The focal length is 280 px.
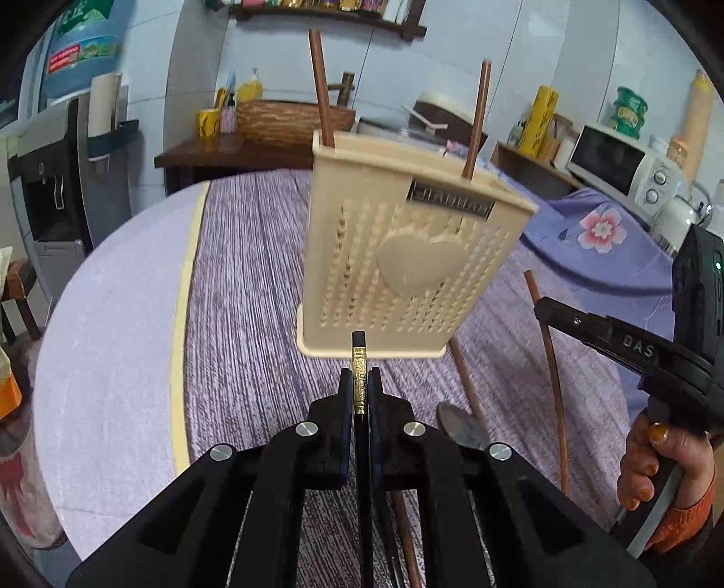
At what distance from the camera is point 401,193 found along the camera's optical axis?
0.130m

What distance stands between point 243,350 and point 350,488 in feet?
0.427

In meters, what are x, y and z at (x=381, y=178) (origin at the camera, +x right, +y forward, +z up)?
(0.009, 0.124, 0.060)

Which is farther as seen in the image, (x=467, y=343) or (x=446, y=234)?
(x=467, y=343)

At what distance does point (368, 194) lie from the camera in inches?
5.07

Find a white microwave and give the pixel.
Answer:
[620,164]

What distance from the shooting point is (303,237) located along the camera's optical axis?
343 mm

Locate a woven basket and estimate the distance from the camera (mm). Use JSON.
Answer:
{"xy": [289, 120], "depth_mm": 601}

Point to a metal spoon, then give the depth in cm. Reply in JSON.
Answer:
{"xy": [461, 428], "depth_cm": 18.5}

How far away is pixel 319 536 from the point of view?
0.388 ft

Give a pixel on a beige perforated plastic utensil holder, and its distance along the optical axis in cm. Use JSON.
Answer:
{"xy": [407, 253], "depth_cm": 15.6}

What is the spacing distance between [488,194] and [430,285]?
0.229 feet

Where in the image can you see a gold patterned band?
(359,375)

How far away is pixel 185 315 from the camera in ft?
0.697

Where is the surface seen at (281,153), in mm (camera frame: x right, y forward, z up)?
(-221, 657, 412)

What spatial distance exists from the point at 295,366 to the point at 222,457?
14.3 cm

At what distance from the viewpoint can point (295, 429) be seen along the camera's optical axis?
79 millimetres

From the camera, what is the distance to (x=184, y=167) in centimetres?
61.3

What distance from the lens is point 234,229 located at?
327mm

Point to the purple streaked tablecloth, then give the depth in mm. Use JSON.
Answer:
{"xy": [254, 281], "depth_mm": 264}

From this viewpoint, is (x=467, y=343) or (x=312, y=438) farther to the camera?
(x=467, y=343)

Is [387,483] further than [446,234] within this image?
No

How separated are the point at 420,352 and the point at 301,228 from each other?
0.754ft
